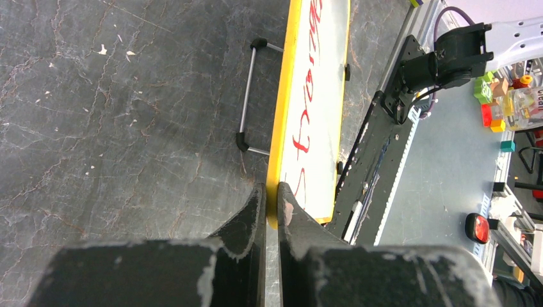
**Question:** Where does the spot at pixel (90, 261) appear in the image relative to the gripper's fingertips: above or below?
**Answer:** below

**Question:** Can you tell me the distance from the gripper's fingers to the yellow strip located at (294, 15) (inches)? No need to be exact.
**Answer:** roughly 4 in

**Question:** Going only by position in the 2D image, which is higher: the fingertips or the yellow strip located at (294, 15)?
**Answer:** the yellow strip located at (294, 15)

